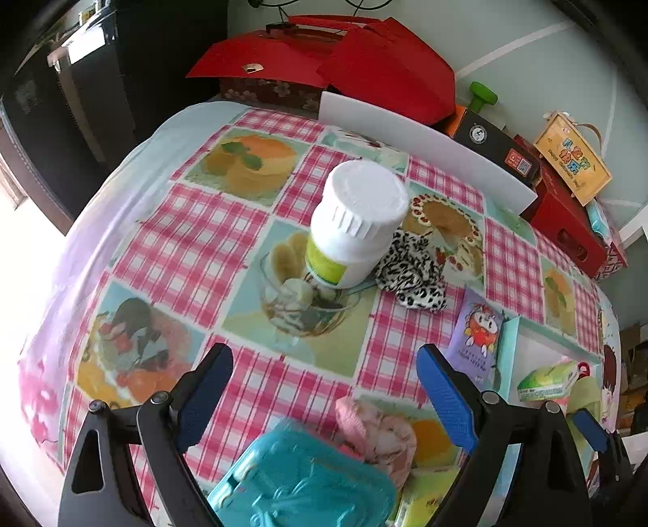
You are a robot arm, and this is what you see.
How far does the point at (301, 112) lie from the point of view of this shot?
43cm.
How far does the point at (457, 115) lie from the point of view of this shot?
26cm.
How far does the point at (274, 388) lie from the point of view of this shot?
17cm.
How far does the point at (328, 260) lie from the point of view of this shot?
16cm.
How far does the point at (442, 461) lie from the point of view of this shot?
15cm.
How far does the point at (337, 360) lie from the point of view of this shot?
18cm.
